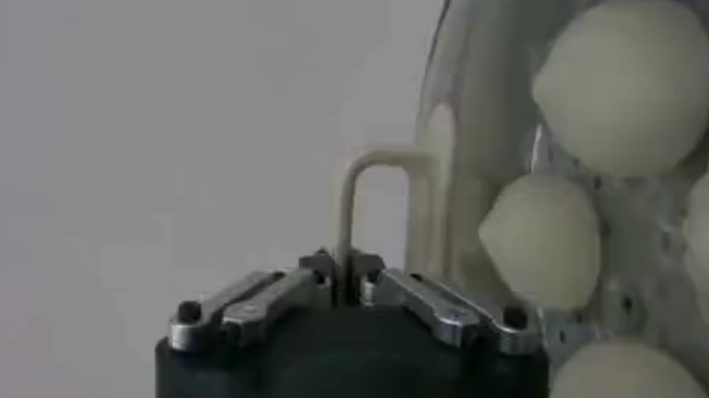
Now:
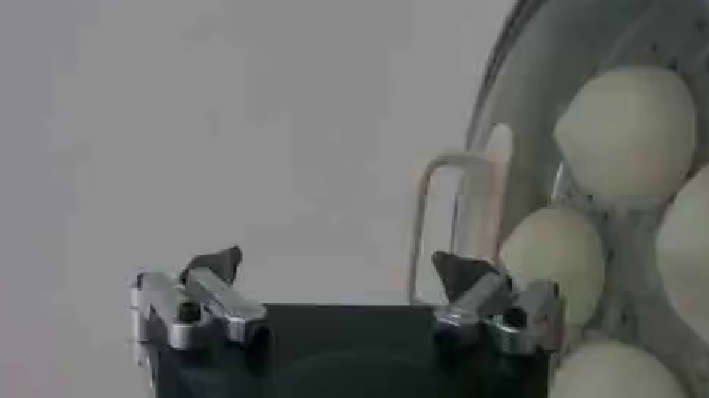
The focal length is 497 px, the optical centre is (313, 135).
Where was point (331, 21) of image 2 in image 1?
out of view
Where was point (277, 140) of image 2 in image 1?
[228, 112]
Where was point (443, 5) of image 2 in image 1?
out of view
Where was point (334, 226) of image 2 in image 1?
[300, 200]
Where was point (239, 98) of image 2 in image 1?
[181, 69]
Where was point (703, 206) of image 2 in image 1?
out of view
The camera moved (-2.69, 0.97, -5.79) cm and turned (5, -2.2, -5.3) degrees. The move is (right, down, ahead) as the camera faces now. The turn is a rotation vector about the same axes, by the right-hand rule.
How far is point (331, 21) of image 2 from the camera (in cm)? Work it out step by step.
Same point in image 1: out of view, so can't triangulate
Estimated depth ≈ 61.1 cm
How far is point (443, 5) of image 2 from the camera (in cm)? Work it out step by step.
Same point in image 1: out of view, so can't triangulate
Estimated depth ≈ 60.3 cm
